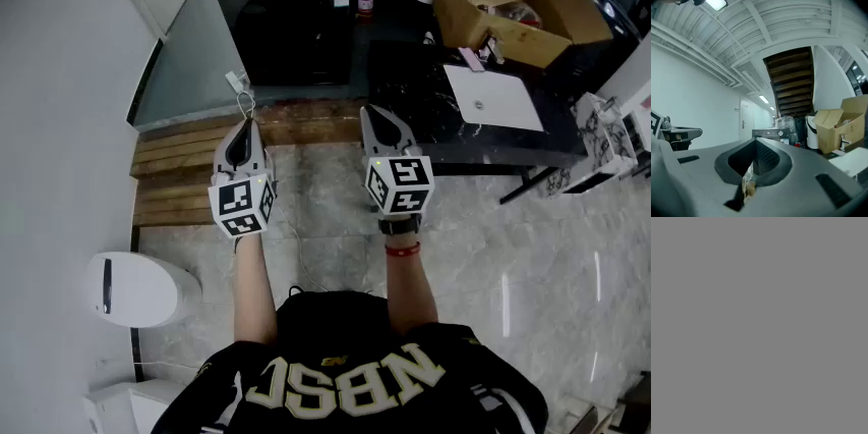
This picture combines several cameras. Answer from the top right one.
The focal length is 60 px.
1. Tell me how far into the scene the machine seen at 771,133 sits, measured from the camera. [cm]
86.5cm or so.
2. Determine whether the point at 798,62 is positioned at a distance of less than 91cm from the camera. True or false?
False
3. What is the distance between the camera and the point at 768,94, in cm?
Roughly 336.4cm.
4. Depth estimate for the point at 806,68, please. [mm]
Looks like 1351mm.
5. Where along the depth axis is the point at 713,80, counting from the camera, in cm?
The depth is 144.5cm.
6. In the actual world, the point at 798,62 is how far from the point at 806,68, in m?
My estimate is 0.297m.
